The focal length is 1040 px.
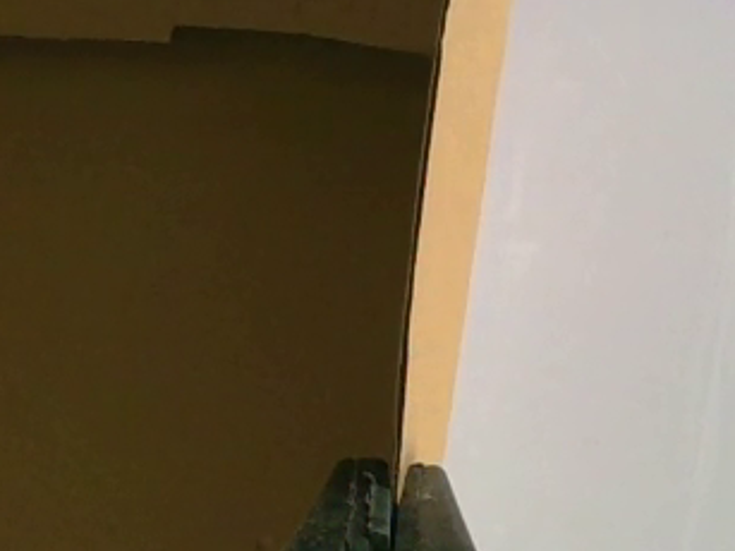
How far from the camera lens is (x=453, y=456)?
0.617 m

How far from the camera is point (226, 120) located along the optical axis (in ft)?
0.683

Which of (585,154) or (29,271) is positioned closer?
(29,271)

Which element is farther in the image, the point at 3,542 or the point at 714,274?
the point at 714,274

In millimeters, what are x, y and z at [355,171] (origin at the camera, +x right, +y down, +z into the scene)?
(-2, -19, 200)

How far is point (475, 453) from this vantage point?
61.4 cm

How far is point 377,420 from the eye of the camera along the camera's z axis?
0.623ft

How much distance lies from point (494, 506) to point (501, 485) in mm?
14

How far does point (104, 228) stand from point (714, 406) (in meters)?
0.442

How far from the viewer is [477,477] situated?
0.612 meters

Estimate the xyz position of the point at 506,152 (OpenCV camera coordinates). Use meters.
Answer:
(0.084, -0.072, 0.621)

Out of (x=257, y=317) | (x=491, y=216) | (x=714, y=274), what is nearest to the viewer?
(x=257, y=317)

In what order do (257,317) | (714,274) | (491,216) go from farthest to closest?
(491,216)
(714,274)
(257,317)

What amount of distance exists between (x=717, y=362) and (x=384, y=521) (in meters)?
0.492

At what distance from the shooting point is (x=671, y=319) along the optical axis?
581 mm

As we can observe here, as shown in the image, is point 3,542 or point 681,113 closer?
point 3,542

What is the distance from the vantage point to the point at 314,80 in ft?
0.673

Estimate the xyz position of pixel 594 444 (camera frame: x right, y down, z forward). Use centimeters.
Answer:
(13.2, 9.8, 59.0)

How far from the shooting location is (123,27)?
0.213 m

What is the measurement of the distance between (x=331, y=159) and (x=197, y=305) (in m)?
0.038

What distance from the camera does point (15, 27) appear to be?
21.9cm

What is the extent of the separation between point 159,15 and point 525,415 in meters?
0.439

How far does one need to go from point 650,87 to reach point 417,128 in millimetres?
434
